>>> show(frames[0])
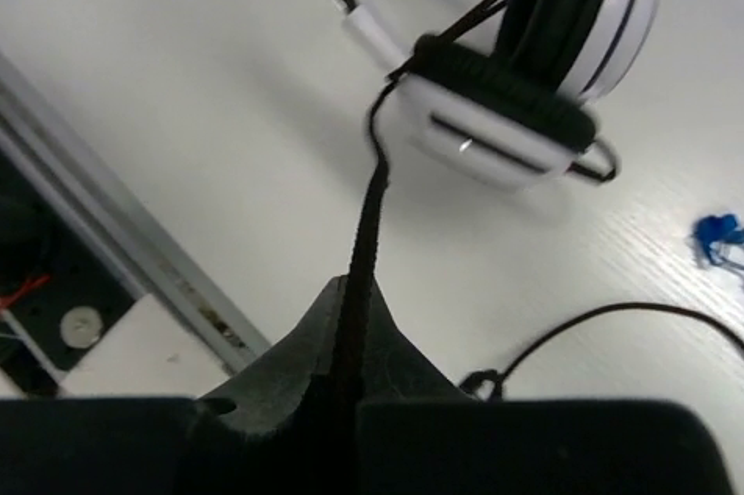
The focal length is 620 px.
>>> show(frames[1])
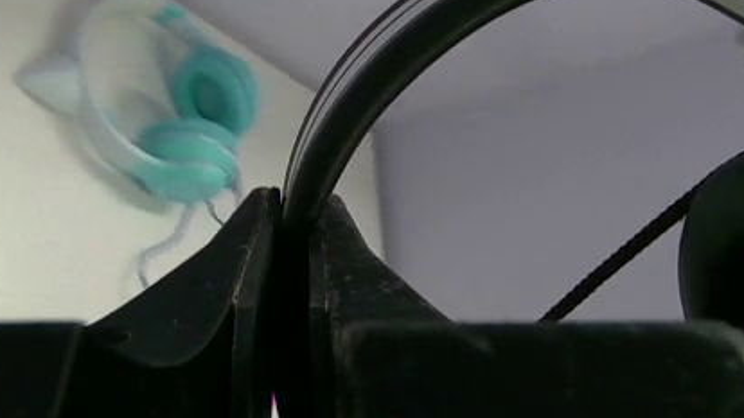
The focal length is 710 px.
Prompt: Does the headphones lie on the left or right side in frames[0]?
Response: right

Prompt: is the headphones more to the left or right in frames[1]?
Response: left

